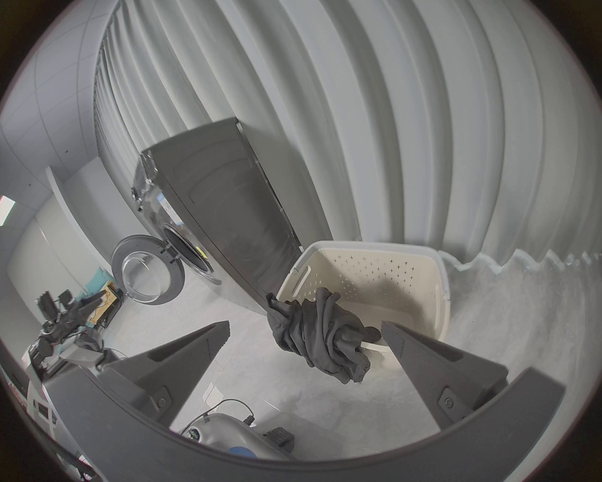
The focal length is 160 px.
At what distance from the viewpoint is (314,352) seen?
0.970 feet

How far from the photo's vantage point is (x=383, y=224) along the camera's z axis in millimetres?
619

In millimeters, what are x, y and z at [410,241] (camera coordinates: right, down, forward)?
(469, 2, 619)

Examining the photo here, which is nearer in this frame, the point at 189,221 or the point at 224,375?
the point at 189,221

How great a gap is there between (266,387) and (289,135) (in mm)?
1039

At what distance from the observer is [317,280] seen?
55.5 cm

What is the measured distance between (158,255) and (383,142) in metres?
1.14

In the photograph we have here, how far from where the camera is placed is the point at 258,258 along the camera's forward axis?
656 mm

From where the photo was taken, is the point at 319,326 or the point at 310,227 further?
the point at 310,227

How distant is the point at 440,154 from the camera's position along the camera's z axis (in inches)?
14.15

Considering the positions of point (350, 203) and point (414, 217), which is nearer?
point (414, 217)

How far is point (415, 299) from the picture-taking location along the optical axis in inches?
17.89

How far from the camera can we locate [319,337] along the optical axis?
28.9 centimetres

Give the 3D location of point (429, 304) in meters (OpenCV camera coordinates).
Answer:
(0.340, 0.169, 0.347)

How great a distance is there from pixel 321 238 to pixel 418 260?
57.5 cm

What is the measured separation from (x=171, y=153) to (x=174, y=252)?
61.2 centimetres

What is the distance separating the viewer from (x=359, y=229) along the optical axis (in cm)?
79.7

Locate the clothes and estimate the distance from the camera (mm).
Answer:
(320,332), 292 mm
